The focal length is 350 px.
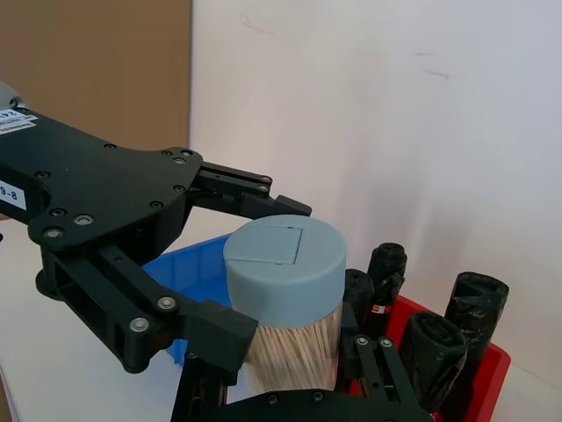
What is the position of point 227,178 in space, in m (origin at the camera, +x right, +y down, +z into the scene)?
(-0.026, -0.017, 0.171)

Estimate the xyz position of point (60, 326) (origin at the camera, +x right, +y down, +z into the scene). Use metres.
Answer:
(-0.274, 0.144, 0.428)

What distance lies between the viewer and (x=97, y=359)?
39.2cm

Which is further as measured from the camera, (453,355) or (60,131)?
(453,355)

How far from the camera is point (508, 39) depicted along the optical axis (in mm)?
400

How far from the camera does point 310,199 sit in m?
0.66

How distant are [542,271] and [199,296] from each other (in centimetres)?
45.9

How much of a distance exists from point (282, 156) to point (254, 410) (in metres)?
0.60

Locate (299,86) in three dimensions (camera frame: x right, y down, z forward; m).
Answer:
(0.036, -0.225, 0.622)

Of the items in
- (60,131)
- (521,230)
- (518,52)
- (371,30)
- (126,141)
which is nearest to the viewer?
(60,131)

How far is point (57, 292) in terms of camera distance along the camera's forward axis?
10.8 centimetres

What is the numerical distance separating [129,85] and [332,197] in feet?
1.62

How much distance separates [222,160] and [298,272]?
0.73 metres

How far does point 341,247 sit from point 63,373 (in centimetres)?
38.8

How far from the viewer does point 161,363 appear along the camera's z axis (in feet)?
1.30

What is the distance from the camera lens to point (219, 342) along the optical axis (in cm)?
10.6

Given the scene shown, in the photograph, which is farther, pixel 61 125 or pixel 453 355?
pixel 453 355

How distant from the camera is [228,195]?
17.3cm

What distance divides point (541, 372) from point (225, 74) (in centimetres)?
74.6

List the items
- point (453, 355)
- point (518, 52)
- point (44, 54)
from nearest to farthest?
point (453, 355) < point (518, 52) < point (44, 54)

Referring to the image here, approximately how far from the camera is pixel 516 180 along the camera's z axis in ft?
1.39

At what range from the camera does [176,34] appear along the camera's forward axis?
2.491ft

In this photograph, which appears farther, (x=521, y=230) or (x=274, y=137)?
(x=274, y=137)
